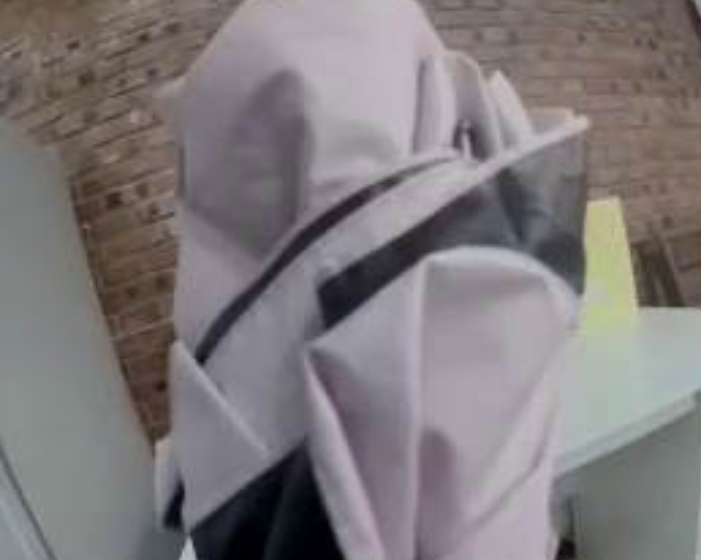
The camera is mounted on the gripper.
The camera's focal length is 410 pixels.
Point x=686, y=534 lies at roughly 60 cm from the camera.
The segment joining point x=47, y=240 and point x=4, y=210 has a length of 14 cm.
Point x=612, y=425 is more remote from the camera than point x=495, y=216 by 41 cm.
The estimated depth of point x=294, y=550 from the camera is 6 cm.
